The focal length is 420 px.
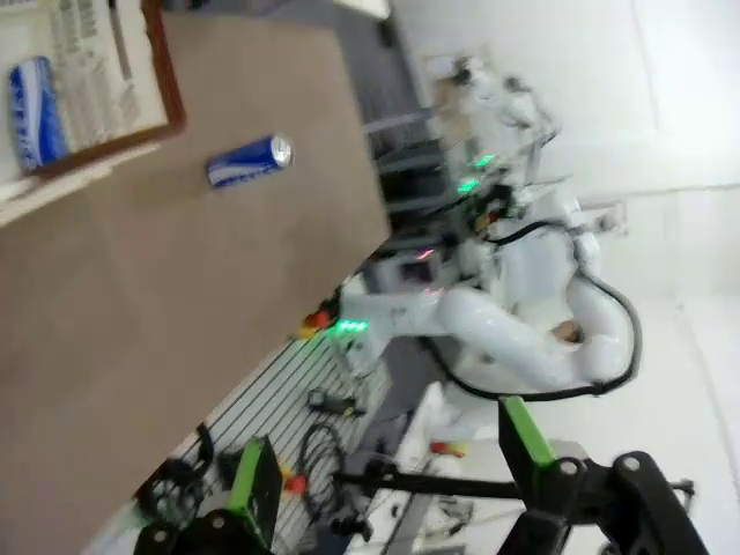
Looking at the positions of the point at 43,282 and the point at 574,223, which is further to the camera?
the point at 574,223

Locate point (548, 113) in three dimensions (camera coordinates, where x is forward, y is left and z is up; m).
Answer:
(3.555, -1.801, 1.670)

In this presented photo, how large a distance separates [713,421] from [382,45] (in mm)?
4326

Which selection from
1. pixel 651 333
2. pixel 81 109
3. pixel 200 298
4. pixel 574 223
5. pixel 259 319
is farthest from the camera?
pixel 651 333

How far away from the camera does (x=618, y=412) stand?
279.0 centimetres

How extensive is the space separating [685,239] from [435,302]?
410.0 centimetres

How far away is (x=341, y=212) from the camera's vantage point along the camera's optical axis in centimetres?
98.7

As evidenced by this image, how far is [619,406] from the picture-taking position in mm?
2839

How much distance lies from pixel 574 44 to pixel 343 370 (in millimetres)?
3745

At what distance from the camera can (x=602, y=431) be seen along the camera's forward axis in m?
2.677

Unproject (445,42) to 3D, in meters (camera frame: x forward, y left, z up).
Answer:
(3.577, -0.814, 2.391)

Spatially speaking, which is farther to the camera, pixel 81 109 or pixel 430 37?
pixel 430 37

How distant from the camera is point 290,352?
0.952 meters

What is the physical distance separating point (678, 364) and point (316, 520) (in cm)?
355.8

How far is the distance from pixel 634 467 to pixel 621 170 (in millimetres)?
4396

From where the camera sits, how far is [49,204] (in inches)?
14.24

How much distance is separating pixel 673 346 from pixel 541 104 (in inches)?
104.32

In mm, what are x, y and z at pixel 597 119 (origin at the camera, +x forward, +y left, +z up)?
(3372, -2252, 1601)

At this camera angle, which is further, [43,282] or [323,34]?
[323,34]

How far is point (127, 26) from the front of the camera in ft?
0.901

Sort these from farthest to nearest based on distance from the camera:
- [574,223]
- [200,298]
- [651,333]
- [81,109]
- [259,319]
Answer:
[651,333]
[574,223]
[259,319]
[200,298]
[81,109]

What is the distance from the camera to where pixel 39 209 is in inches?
13.86

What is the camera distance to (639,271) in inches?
154.08
